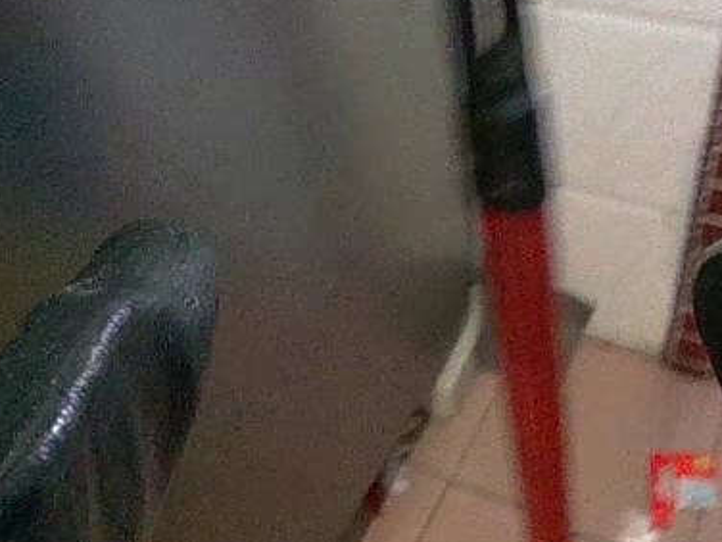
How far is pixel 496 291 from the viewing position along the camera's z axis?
216 millimetres

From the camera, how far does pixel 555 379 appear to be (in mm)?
243

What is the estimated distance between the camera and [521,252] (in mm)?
200

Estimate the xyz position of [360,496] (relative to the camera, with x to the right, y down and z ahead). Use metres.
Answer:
(0.000, 0.256, 0.911)

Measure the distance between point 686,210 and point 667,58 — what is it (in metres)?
0.196

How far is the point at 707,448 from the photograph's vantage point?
0.970 meters

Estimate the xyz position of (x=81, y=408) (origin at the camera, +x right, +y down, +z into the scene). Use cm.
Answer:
(-2.3, 1.1, 6.7)

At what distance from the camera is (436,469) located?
100.7 centimetres

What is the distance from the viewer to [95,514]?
7.0 cm

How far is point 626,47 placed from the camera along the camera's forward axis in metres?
0.790

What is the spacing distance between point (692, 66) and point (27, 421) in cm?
81.7

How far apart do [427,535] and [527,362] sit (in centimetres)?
77.3

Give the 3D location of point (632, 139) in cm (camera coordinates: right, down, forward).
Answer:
(30.6, -14.9, 86.2)

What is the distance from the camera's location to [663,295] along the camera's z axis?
99.4 centimetres

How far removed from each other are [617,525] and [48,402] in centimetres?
96.2

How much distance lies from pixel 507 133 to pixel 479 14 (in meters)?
0.030

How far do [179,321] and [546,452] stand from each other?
20.7 cm

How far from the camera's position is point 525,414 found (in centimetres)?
25.4
